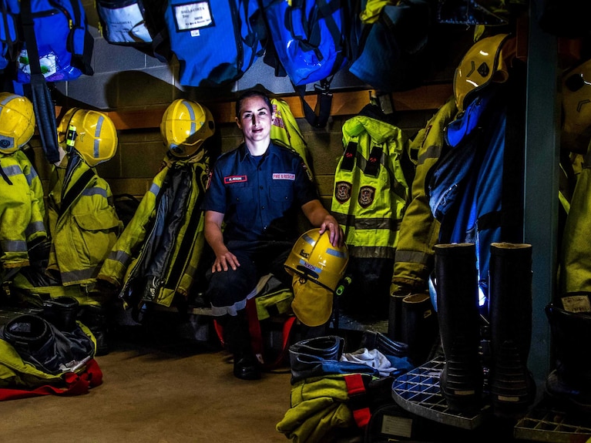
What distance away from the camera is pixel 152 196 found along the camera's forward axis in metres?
3.77

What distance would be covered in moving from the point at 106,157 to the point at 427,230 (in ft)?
7.74

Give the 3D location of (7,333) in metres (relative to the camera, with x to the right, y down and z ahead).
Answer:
(-1.40, 0.54, 2.88)

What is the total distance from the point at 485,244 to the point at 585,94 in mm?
601

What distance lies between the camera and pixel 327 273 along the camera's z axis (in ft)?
9.78

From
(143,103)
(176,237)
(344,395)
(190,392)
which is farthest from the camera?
(143,103)

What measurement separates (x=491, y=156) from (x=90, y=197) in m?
2.64

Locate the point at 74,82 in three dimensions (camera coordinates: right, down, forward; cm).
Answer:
(-174, -110, 469)

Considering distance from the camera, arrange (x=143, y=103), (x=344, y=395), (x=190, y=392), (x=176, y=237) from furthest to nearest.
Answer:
(x=143, y=103)
(x=176, y=237)
(x=190, y=392)
(x=344, y=395)

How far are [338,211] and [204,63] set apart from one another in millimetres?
1085

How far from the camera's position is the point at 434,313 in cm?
245

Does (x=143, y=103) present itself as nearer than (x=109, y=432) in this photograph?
No

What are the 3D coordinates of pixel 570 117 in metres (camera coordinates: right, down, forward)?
(0.94, -0.35, 2.06)

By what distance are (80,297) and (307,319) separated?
1604 millimetres

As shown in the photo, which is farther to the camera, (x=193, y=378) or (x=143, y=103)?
(x=143, y=103)

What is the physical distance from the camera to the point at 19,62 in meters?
3.95

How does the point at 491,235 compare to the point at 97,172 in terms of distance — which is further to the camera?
the point at 97,172

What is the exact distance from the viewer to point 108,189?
400 centimetres

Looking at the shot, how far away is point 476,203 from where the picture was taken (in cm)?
227

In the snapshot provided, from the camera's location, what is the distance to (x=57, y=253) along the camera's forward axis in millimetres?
3794

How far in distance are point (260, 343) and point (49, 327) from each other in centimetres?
107

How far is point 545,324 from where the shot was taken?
1.94 meters

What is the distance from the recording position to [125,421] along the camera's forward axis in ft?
8.21
